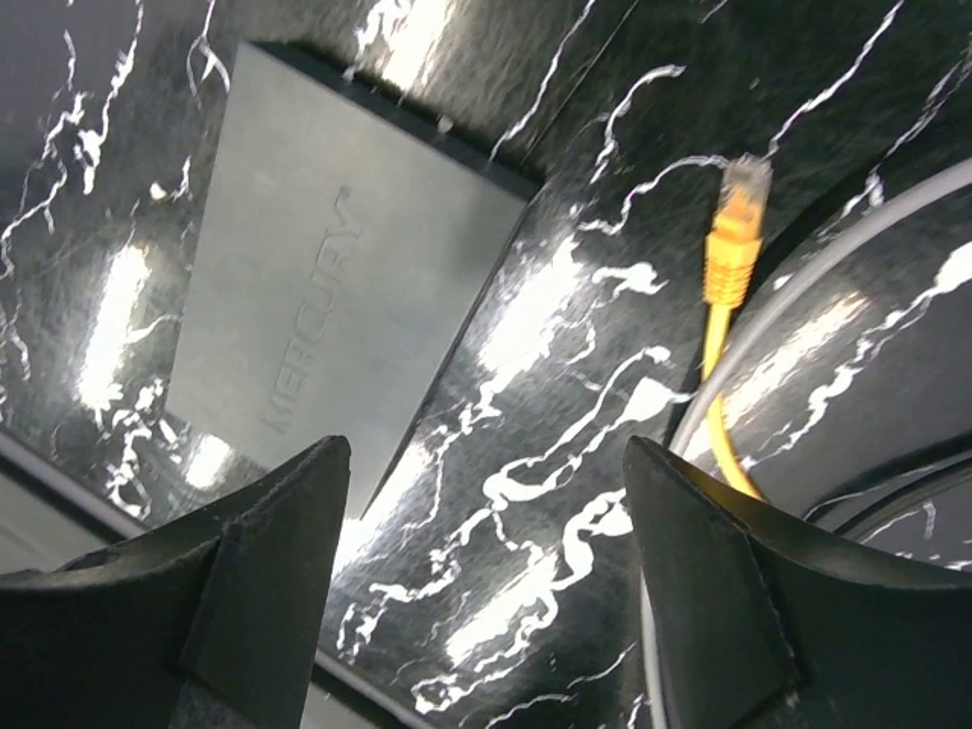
Question: If we want the switch and the plug less likely to touch, which way should the plug be nudged sideways in the picture, left or right?
1. right 2. left
Answer: 1

Question: If the goal is to get the switch nearer the photo's vertical midline, should I tap its left or right side?
1. left 2. right
Answer: 1

